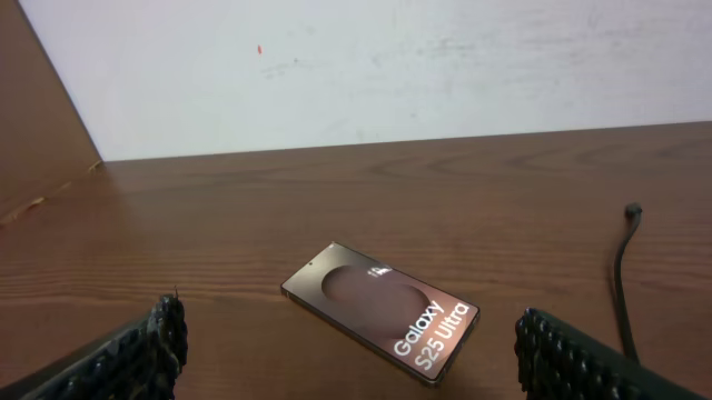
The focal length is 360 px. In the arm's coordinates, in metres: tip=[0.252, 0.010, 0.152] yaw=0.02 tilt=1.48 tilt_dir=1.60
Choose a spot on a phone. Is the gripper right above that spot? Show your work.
Phone: at (406, 320)
Spot straight below the gripper: below the image
Error right in the image ≈ 0.024 m
Error up in the image ≈ 0.131 m
Image right, in the arm's axes = (cos(yaw), sin(yaw)) = (cos(0.02), sin(0.02)) = (1.000, 0.020)
Image up, in the arm's axes = (-sin(yaw), cos(yaw)) = (-0.020, 1.000)
Move = error right × image right + error up × image up = 0.024 × (1.000, 0.020) + 0.131 × (-0.020, 1.000) = (0.021, 0.131) m
Goal = tip + move = (0.252, 0.010) + (0.021, 0.131) = (0.273, 0.141) m
Distance to move = √(0.021² + 0.131²) = 0.133 m
Lined up (within 0.02 m)? 0.133 ≥ 0.02, so no
